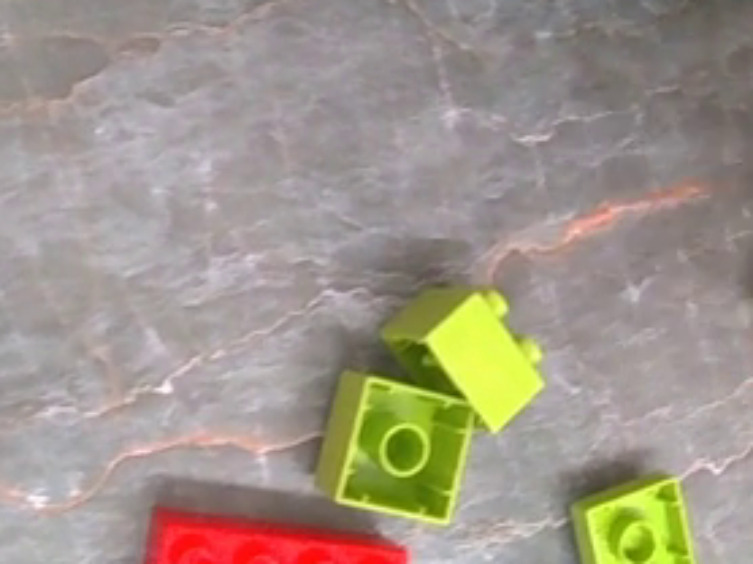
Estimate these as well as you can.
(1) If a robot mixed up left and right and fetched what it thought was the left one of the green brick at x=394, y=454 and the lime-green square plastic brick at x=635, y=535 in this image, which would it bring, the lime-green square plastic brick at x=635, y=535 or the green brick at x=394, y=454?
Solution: The lime-green square plastic brick.
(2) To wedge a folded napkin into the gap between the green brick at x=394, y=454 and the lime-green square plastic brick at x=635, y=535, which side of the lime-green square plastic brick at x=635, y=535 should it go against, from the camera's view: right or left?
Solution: Left.
